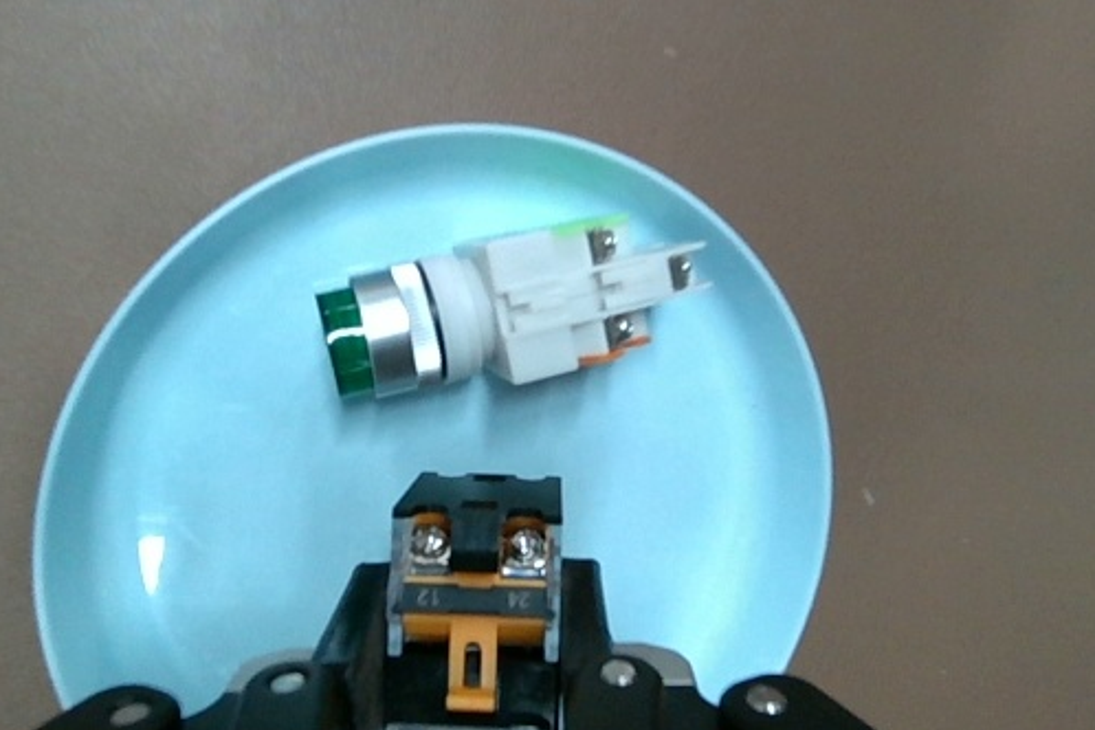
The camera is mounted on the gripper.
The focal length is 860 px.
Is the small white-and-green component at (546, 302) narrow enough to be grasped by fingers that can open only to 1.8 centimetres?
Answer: no
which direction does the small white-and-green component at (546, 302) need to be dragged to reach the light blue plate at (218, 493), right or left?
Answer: left
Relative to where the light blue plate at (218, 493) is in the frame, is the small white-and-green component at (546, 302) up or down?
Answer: up
